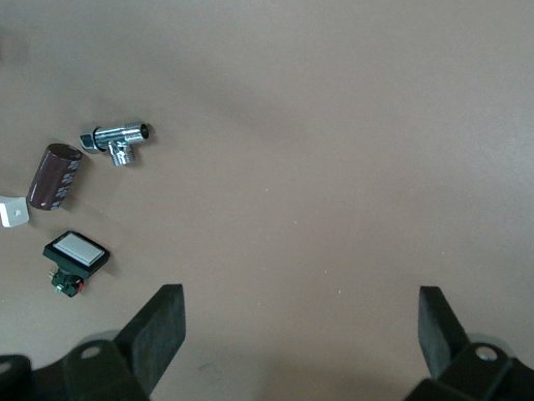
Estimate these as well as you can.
Question: pointing at the chrome fitting: required horizontal and vertical move
[cm] Roughly is fine.
Answer: The offset is 19cm to the left and 6cm up.

Question: what sideways move puts the gripper in line with the dark cylinder in cm? Roughly is fine.
Answer: About 24cm to the left, I think.

Question: In the image seen by the wrist camera, must the arm shift upward or downward to aim at the dark cylinder?
Answer: It has to go up to point at the dark cylinder.

Question: What is the remaining forward travel for the fingers to reach the chrome fitting in cm? Roughly is fine.
Answer: 21cm forward.

Question: Camera-to-dark cylinder range in cm? Roughly is fine.
Answer: 37cm, roughly.

